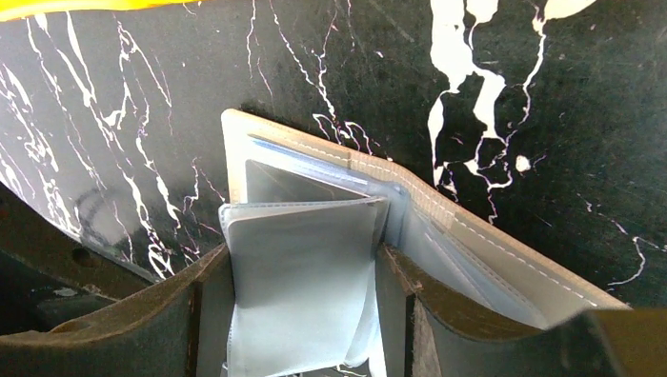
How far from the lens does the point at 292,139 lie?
6.07 inches

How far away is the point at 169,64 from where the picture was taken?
178 mm

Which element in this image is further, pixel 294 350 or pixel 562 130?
pixel 294 350

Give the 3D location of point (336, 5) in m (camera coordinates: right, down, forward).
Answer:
(0.001, -0.054, 0.123)

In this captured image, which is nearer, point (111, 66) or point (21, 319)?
point (21, 319)

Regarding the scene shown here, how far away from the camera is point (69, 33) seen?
0.21 metres

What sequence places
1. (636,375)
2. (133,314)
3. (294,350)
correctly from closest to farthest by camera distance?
(636,375)
(133,314)
(294,350)

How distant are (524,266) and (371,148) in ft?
0.20

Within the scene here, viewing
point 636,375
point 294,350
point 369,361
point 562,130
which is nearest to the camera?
point 636,375

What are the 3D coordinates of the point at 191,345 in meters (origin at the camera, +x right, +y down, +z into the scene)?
(-0.032, 0.035, 0.091)

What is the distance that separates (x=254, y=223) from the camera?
124 millimetres

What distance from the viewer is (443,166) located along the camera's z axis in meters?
0.13

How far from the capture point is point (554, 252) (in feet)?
0.40

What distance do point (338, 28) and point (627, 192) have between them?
0.297ft

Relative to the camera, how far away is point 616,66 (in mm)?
93

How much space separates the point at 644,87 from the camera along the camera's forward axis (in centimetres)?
9.3

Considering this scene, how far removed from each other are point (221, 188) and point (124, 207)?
0.12 m

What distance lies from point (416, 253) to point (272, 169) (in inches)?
2.38

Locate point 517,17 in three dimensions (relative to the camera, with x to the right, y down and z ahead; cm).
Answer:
(4.4, -4.0, 9.9)

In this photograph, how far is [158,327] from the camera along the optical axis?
74 millimetres

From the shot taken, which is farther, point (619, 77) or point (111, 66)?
point (111, 66)

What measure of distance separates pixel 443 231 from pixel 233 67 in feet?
0.32
